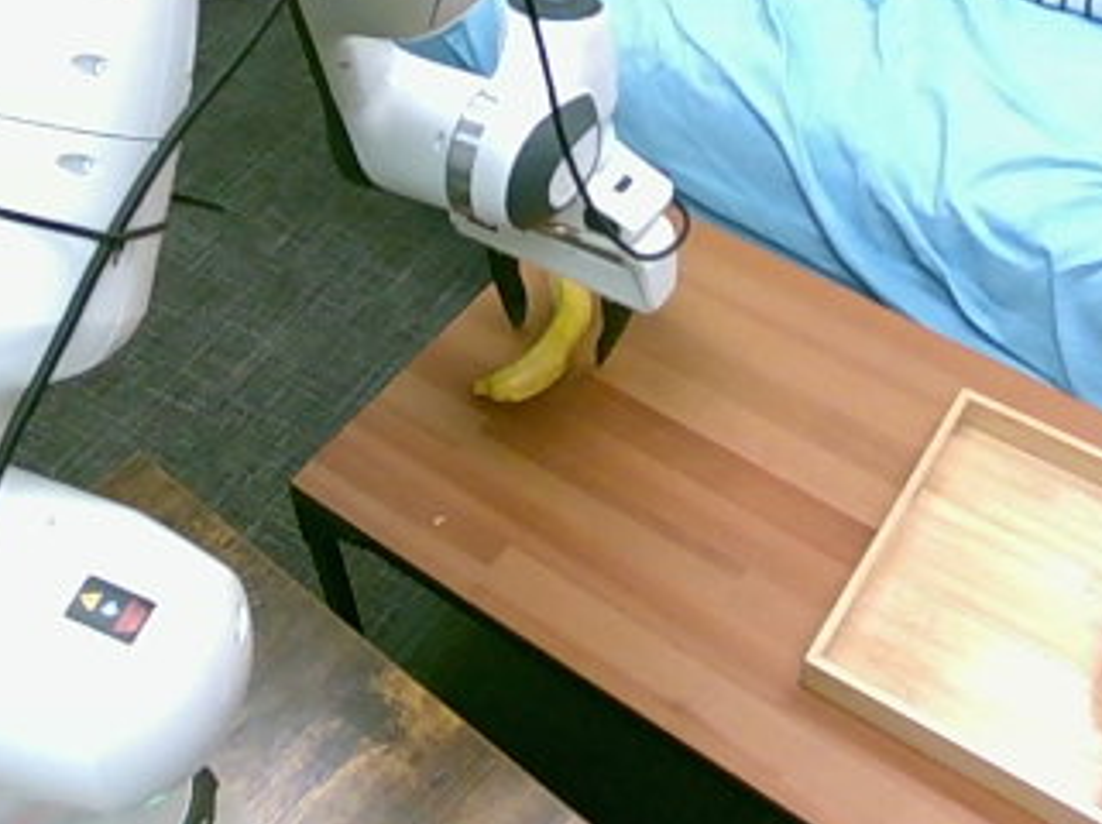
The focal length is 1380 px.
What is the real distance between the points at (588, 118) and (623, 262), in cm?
17.2
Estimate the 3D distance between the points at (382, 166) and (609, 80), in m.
0.18
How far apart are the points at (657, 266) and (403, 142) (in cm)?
23.8
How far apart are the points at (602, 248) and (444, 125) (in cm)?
20.7
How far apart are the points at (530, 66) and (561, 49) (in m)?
0.03
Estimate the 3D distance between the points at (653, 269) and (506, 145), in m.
0.20
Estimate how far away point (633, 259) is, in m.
1.06
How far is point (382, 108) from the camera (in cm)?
90.7
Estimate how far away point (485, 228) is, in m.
1.14
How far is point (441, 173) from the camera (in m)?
0.93
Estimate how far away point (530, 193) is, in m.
0.92
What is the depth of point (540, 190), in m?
0.92
